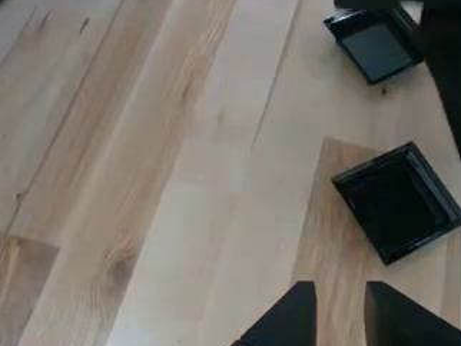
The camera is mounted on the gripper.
The horizontal offset in the image from the tool tip to the square black plate at 407,212 is 5.5 centimeters to the right.
Along the gripper's pointing direction, the square black plate at 407,212 lies ahead of the fingertips by 17.7 centimeters.
